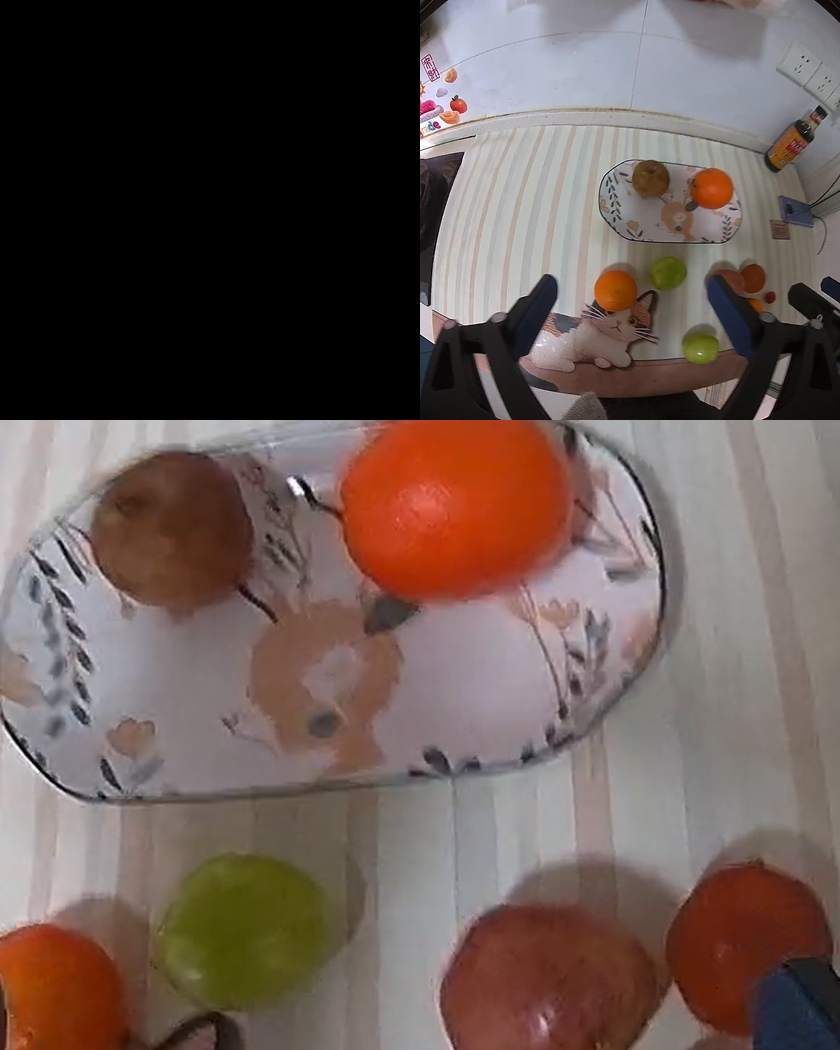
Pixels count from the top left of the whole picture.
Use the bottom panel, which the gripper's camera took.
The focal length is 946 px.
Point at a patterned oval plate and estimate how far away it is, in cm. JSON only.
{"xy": [156, 730], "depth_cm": 37.5}
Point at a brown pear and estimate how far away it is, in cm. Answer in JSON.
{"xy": [171, 544], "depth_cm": 34.3}
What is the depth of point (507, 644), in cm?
35.4
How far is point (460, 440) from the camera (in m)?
0.307
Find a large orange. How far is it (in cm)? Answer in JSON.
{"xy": [455, 497], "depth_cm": 30.6}
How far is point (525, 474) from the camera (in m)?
0.311
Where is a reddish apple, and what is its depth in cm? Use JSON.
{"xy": [547, 1000], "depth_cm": 26.4}
